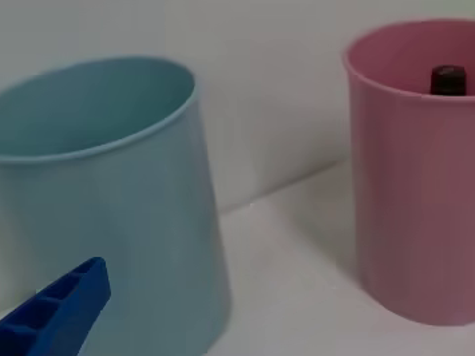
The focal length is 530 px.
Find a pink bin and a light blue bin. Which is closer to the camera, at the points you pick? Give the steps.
Pink bin: at (438, 208), depth ≈ 38.6 cm
Light blue bin: at (126, 163), depth ≈ 33.1 cm
Depths: 33.1 < 38.6
Answer: light blue bin
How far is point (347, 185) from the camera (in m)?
0.63
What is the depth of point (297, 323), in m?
0.47
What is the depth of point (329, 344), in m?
0.44
